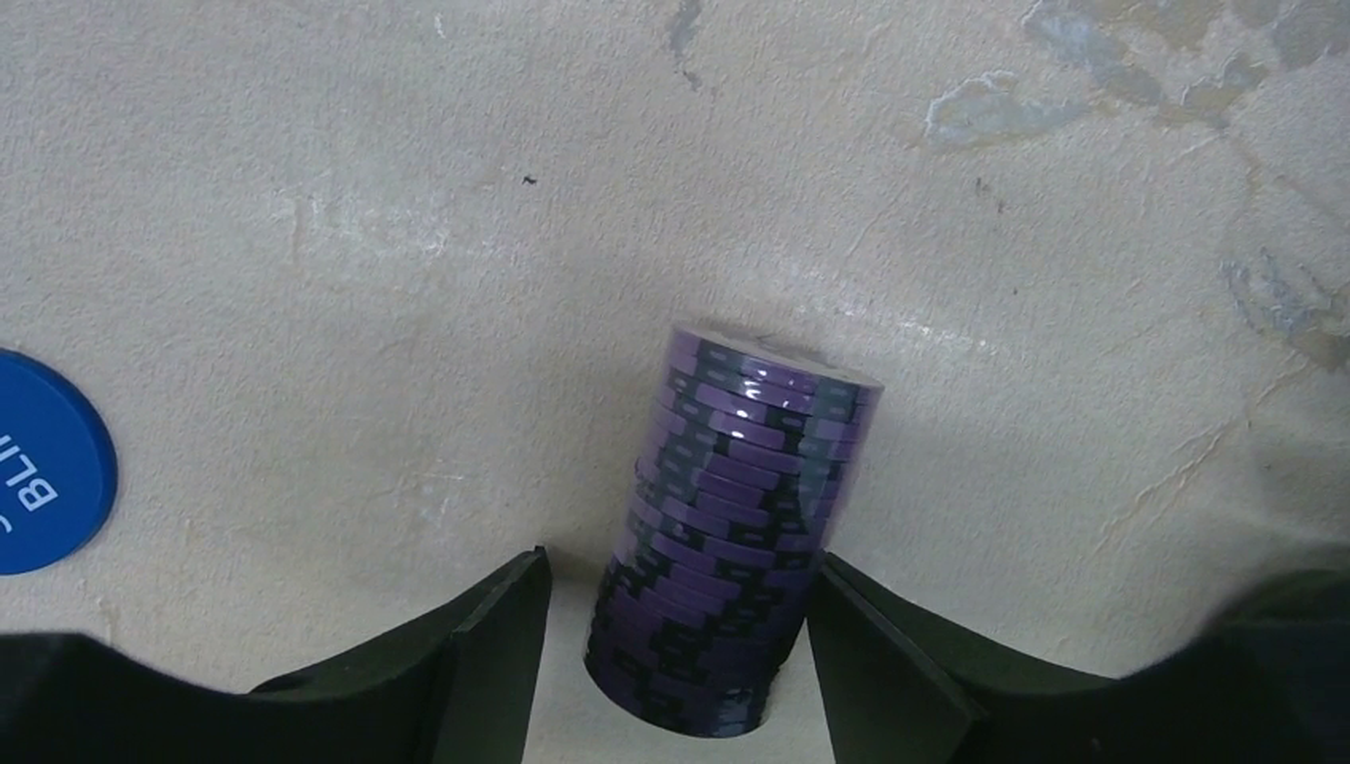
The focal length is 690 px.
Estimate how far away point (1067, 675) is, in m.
0.077
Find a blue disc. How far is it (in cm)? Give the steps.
Location: (58, 457)
Opposite edges: (58, 374), (58, 559)
Apparent span = 559 - 374 = 185 px
Real span ≈ 4.0 cm
Depth = focal length * real span / apparent span = 690 * 4.0 / 185 = 14.9 cm
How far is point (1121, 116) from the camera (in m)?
0.141
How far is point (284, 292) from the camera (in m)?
0.140
